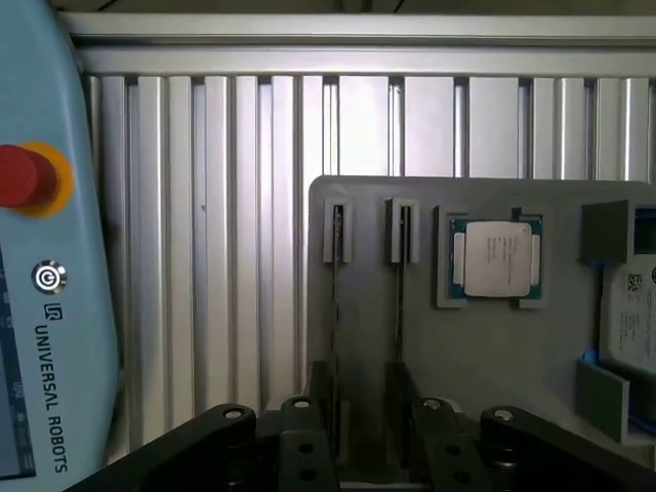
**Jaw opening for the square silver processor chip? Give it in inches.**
The square silver processor chip is roughly 1.5 in across.

